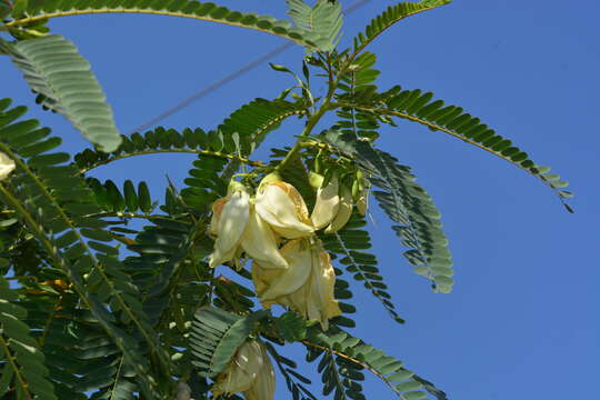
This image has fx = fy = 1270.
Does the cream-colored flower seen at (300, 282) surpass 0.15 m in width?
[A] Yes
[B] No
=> [B]
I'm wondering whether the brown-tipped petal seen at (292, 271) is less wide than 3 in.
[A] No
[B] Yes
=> [B]
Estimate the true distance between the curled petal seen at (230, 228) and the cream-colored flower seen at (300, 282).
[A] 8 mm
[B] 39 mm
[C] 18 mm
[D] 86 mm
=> [D]
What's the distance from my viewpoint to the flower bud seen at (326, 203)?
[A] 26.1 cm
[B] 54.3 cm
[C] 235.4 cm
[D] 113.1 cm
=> [D]
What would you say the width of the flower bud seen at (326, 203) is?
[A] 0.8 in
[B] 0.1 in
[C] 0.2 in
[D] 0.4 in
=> [A]
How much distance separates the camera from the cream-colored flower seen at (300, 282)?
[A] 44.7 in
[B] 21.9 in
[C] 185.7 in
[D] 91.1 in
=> [A]
